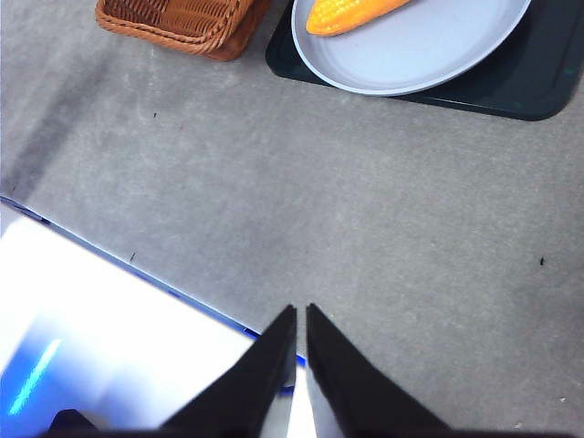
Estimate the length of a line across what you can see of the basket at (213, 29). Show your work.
True size ≈ 15.4 cm
Edges: (106, 30), (255, 30)
Size in pixels = 255 - 106 = 149 px
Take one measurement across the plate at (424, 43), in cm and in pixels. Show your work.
True size ≈ 16.4 cm
Edges: (297, 47), (495, 47)
Size in pixels = 495 - 297 = 198 px
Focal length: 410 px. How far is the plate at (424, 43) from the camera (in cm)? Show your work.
Depth = focal length * true size / size in pixels = 410 * 16.4 / 198 = 34.0 cm
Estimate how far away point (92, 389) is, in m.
0.365
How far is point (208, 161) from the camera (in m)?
0.400
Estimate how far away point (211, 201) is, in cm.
38.4
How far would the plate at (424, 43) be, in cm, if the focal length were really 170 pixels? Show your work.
Depth = focal length * true size / size in pixels = 170 * 16.4 / 198 = 14.1 cm
